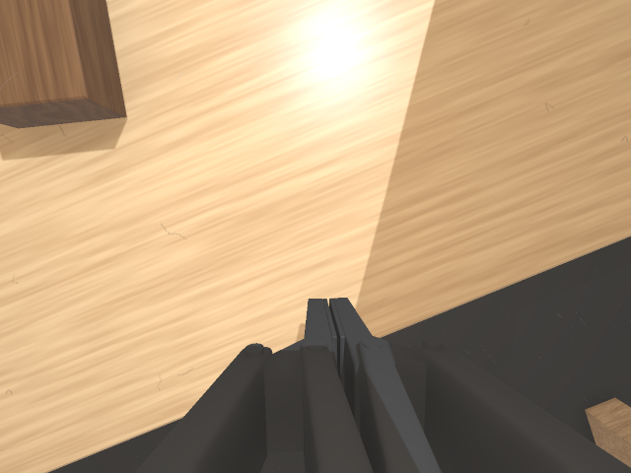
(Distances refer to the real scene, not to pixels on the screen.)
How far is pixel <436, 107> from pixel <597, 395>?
142.4 centimeters.
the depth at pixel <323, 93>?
13.5 centimeters.
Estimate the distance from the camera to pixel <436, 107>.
13.8 centimeters.
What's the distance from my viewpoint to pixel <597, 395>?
100.5 centimeters.
